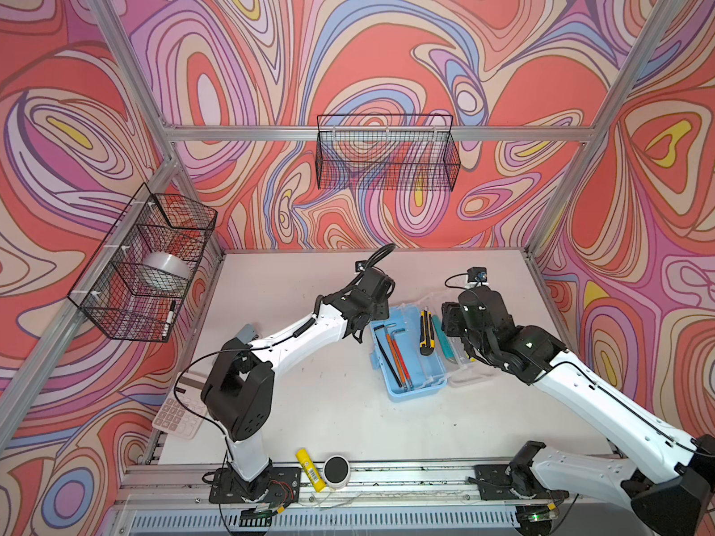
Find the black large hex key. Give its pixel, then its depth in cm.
(376, 328), 101.4 cm
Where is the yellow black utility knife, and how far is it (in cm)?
(427, 345), 88.1 cm
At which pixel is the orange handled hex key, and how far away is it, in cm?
(406, 378), 91.0 cm
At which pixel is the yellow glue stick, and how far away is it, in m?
(319, 483), 0.732 m
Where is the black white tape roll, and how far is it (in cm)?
(336, 468), 72.4 cm
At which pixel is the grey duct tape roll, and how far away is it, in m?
(168, 262), 0.755 m
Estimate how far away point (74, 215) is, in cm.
64.3
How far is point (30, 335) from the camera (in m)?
0.557
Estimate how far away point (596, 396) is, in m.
0.451
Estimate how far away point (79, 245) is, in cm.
65.4
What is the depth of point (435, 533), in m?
0.698
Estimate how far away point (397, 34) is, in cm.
77.8
